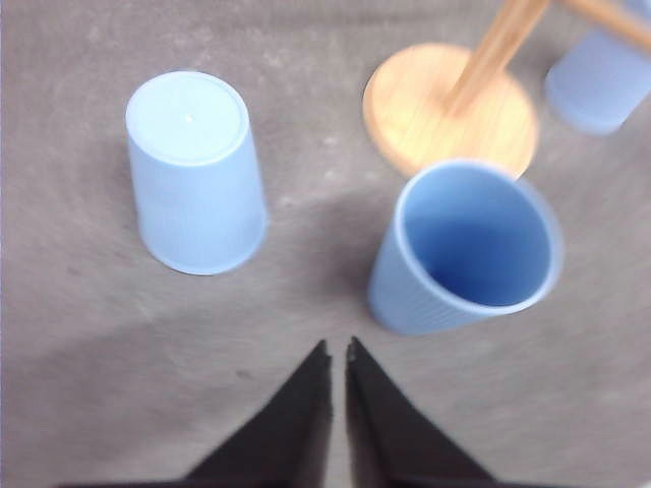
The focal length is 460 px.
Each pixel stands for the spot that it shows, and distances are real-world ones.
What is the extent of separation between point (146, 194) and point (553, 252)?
0.212 meters

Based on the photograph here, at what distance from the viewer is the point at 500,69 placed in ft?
1.104

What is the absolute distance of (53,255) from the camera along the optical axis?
0.295m

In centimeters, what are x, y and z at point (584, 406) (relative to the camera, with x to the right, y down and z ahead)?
(16.6, 11.0, 31.5)

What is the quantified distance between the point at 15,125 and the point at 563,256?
0.417m

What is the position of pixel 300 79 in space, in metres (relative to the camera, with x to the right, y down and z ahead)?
(-0.032, -0.139, 0.393)

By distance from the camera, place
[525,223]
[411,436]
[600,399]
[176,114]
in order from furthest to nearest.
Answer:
1. [600,399]
2. [525,223]
3. [176,114]
4. [411,436]

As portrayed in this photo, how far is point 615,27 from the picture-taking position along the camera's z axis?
24.3cm

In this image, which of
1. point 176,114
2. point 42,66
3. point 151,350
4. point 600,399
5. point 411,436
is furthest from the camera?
point 42,66

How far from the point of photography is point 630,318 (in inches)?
13.81

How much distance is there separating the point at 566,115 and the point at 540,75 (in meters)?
0.049

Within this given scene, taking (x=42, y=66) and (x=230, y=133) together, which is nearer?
(x=230, y=133)

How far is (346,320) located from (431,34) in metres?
0.301

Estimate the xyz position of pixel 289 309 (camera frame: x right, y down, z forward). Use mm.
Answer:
(-33, 44, 308)

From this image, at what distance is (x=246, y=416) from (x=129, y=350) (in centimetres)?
8.1

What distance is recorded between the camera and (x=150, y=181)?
23.3 centimetres

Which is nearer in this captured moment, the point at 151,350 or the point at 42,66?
the point at 151,350

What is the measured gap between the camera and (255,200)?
292 mm

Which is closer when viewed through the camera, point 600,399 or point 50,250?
point 50,250

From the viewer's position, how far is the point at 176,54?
15.01 inches

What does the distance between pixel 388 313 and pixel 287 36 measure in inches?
10.66

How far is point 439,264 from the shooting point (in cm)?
32.4

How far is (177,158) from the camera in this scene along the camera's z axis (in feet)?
0.714
